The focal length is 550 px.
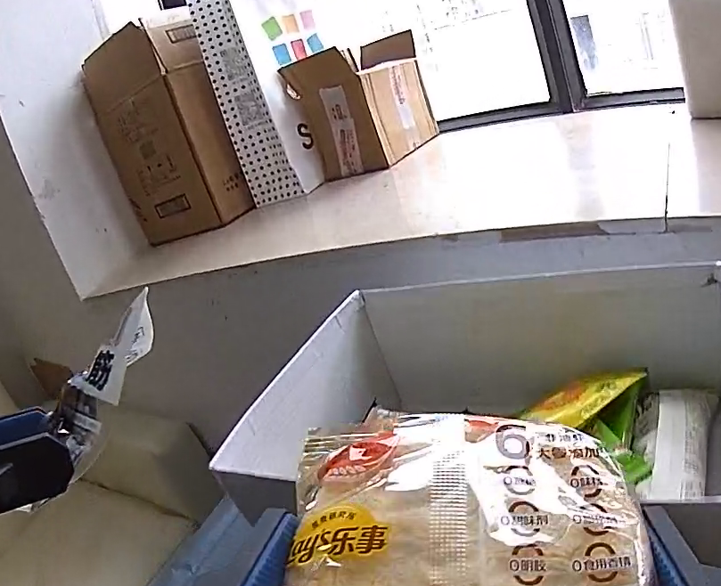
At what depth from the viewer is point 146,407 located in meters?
0.979

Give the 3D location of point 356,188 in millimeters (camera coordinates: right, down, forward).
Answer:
(-8, -151, 783)

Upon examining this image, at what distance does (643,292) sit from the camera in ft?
1.110

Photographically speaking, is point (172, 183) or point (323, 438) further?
point (172, 183)

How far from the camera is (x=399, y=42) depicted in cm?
96.3

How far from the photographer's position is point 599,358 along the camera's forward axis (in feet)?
1.227

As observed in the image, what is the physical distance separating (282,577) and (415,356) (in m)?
0.364

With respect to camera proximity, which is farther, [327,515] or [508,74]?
[508,74]

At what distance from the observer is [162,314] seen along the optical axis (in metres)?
0.779

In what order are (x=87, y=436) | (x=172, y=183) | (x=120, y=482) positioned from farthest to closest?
(x=120, y=482)
(x=172, y=183)
(x=87, y=436)

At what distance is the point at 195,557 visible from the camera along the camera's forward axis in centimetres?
40.8

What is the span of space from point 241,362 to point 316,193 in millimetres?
293

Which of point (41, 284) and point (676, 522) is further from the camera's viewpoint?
point (41, 284)

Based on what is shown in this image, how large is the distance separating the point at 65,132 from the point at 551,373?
0.924m

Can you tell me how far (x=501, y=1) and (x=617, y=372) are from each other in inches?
31.04

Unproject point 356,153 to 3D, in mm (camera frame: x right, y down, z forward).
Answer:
(-12, -225, 869)

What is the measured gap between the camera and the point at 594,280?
0.353 meters

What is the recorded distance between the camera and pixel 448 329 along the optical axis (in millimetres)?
429

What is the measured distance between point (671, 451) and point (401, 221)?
14.62 inches

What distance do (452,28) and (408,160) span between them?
32.2 centimetres

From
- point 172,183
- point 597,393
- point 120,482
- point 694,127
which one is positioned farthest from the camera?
point 120,482

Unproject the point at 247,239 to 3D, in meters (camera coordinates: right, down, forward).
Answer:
(-0.158, -0.077, 0.751)

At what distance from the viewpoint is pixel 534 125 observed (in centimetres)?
83.3
